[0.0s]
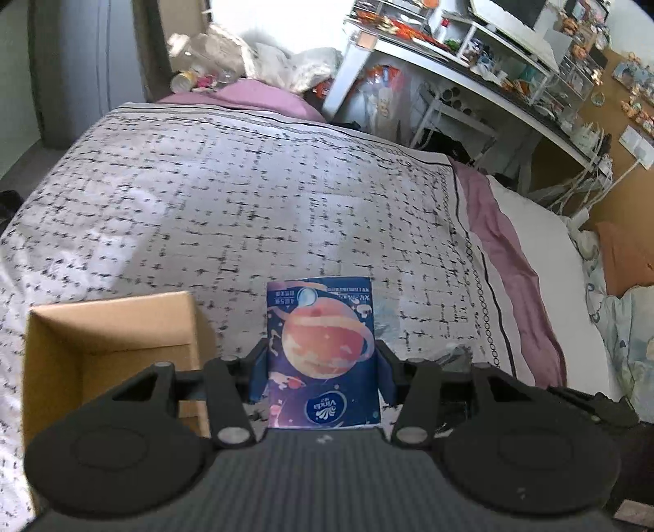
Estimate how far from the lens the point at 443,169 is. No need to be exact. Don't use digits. Six hundred ten millimetres.
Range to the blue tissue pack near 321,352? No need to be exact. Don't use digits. One hundred thirty millimetres.
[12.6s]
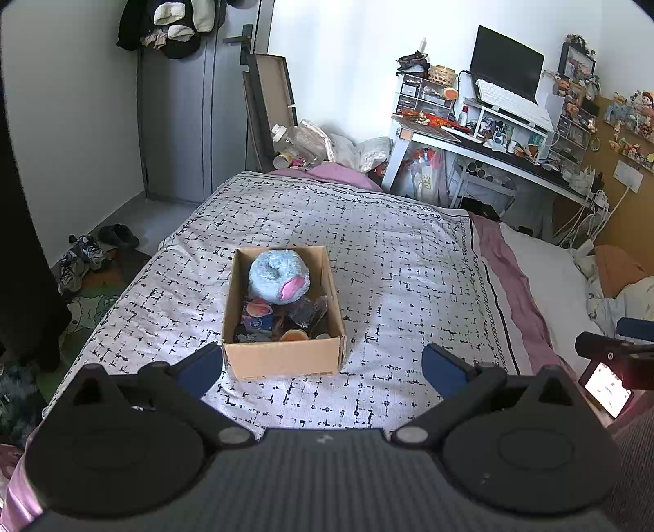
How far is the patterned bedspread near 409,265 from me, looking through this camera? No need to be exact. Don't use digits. Six hundred seventy-two millimetres.
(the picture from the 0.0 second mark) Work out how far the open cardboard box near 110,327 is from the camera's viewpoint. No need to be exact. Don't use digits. Two hundred eleven millimetres.
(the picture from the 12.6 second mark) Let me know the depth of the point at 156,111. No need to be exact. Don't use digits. One thousand three hundred seventy-seven millimetres.
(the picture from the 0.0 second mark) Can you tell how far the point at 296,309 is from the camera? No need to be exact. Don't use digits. One hundred thirty-seven millimetres.
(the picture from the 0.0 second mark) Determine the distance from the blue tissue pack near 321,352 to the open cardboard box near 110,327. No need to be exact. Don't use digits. One hundred ninety-nine millimetres.
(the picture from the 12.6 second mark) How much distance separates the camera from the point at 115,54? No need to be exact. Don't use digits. Nine hundred eighty-one millimetres.
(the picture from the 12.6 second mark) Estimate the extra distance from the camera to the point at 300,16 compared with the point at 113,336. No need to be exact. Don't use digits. Five hundred ninety-eight millimetres.
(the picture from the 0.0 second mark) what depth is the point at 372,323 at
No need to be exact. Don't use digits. One hundred thirty-seven millimetres.
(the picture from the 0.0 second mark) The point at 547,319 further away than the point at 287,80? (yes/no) No.
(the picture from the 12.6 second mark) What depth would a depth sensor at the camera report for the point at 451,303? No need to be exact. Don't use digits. Five hundred ninety-nine millimetres.
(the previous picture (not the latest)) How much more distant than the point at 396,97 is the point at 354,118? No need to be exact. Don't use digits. One hundred forty-nine millimetres.
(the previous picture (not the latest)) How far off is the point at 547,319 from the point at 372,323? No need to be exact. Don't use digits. Four hundred forty-two millimetres.
